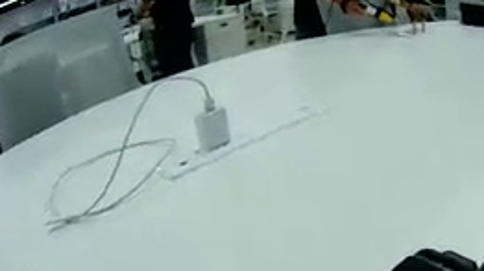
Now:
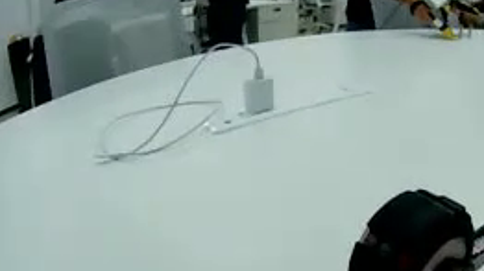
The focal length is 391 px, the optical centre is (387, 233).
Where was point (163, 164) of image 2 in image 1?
[119, 225]
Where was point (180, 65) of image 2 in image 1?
[127, 101]
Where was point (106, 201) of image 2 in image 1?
out of view
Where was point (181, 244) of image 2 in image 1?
out of view
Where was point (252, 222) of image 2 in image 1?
out of view
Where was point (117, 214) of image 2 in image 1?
out of view
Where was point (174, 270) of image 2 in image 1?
out of view
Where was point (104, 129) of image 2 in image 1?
[55, 186]
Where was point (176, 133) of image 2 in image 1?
[129, 183]
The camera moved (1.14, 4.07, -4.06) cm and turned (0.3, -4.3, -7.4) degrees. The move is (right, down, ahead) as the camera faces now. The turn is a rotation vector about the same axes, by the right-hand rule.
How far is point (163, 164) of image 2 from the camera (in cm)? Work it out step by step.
Same point in image 1: (119, 225)
Lens distortion: too large to triangulate
Depth ~ 41.6 cm
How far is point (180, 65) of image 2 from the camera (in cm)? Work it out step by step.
Same point in image 1: (127, 101)
Lens distortion: too large to triangulate
Depth ~ 83.8 cm
